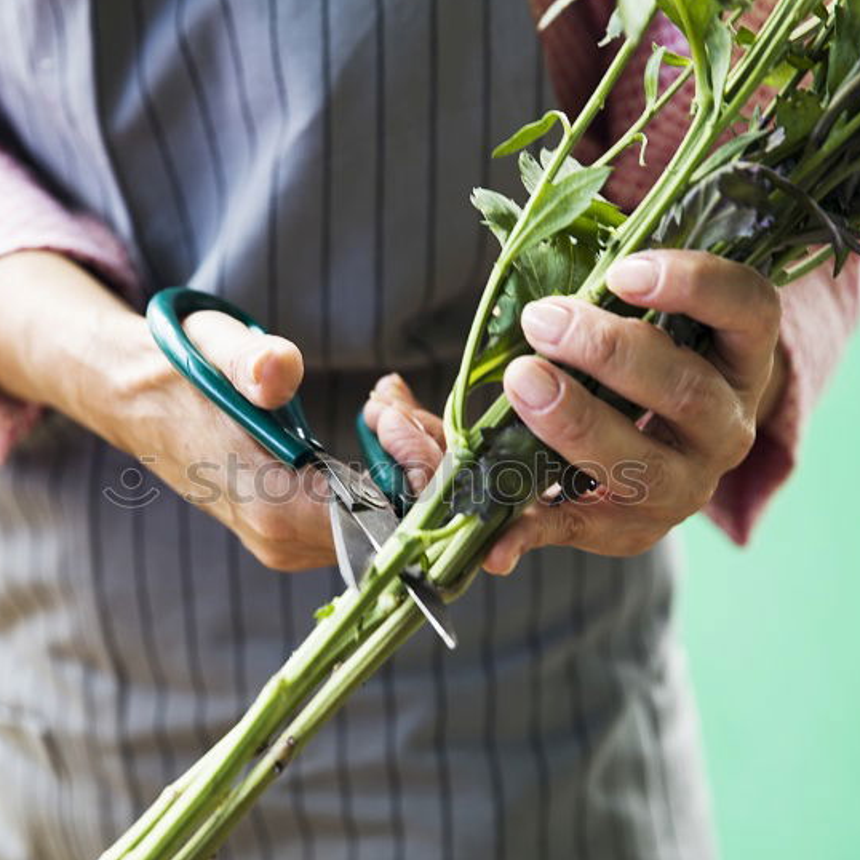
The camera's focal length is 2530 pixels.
The estimated depth of pixel (x=202, y=597) from the camera is 110 centimetres.
From the lens, pixel (x=569, y=699) is about 110 centimetres away.
Looking through the camera, the scissors is about 88 centimetres away.
Measured from the camera, pixel (x=475, y=630) is 108 centimetres away.
The range from the camera to pixel (x=365, y=147) is 103 centimetres.
